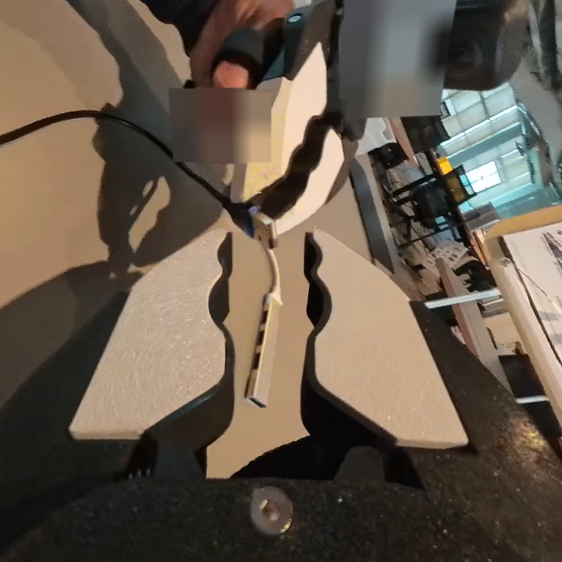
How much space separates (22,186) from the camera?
157 mm

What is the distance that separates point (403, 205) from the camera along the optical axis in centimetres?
491.6

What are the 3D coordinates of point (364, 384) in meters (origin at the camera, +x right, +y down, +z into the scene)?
(0.017, 0.020, 0.075)

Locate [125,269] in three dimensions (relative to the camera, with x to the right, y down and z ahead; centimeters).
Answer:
(-8.2, -0.7, 18.9)

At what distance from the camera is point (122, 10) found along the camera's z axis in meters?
0.261

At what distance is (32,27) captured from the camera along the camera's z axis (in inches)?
7.41

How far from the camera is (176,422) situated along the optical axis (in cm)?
6.6

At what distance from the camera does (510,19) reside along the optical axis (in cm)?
16.2

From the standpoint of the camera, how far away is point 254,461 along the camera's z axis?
0.221m

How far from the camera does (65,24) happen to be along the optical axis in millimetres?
210

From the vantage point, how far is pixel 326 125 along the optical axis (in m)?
0.207

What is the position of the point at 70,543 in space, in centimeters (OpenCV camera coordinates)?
(-2.7, 3.3, 4.8)
